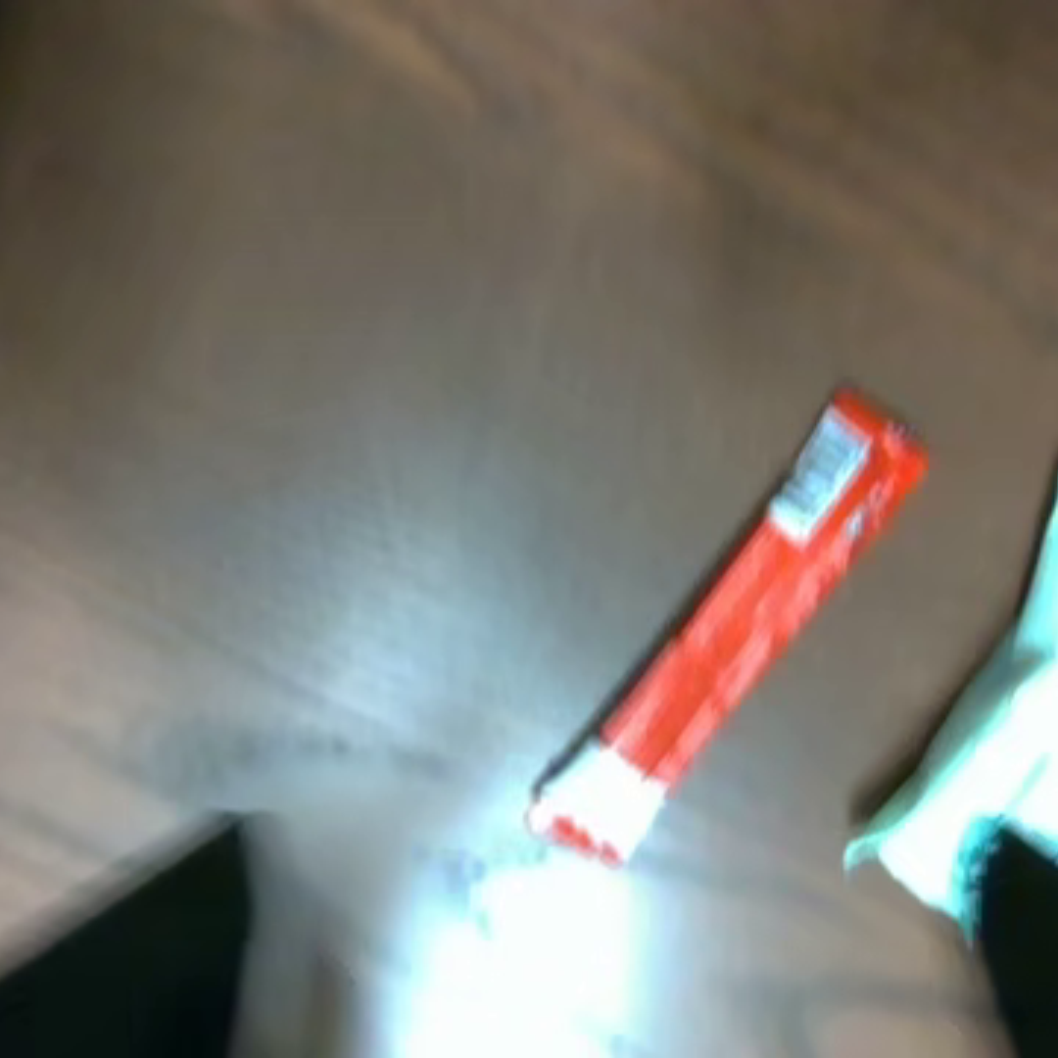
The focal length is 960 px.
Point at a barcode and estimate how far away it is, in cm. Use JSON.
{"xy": [830, 456], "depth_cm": 26.5}
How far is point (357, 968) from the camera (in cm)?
30.7
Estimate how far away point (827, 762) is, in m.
0.289
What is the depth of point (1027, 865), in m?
0.081
